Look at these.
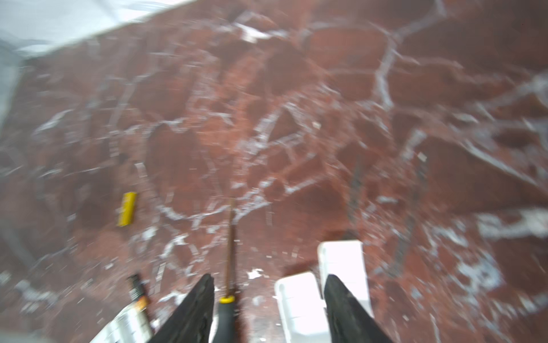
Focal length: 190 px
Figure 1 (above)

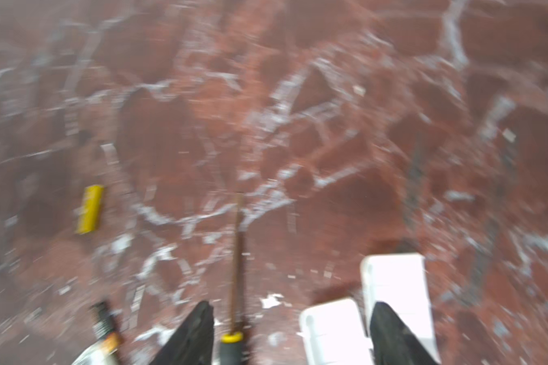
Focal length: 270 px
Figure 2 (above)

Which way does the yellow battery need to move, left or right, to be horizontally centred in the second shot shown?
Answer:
right
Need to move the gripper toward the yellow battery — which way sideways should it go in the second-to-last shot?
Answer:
left
